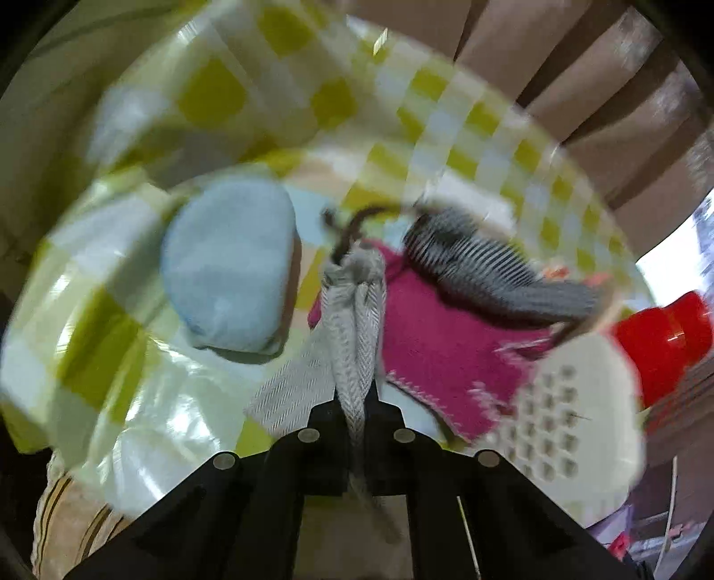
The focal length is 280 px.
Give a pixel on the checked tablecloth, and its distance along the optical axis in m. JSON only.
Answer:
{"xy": [214, 89], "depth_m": 0.136}

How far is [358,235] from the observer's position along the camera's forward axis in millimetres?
219

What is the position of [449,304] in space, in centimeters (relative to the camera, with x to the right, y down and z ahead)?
(6.1, -0.1, 16.9)

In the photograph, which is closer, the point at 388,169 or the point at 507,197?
the point at 388,169

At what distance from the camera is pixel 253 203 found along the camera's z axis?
0.494 ft

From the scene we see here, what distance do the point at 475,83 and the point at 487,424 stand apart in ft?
1.679

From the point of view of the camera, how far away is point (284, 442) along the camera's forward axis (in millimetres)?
75

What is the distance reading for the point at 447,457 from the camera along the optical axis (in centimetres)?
7.1

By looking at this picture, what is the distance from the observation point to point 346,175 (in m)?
0.260

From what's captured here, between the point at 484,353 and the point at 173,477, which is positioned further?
the point at 484,353

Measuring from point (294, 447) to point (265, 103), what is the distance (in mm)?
257

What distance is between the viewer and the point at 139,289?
4.71 inches

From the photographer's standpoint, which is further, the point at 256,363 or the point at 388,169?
the point at 388,169

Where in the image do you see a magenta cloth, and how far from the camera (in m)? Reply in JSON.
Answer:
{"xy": [437, 348], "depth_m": 0.155}

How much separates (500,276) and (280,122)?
0.772 feet

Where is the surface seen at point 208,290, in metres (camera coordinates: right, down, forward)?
(-0.072, -0.008, 0.123)

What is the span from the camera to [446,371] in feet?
0.484

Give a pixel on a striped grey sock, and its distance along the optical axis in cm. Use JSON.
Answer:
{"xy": [491, 277], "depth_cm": 14.3}

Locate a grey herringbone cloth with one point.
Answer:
(355, 321)

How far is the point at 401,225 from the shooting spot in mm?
251

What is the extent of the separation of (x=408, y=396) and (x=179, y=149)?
0.237 metres
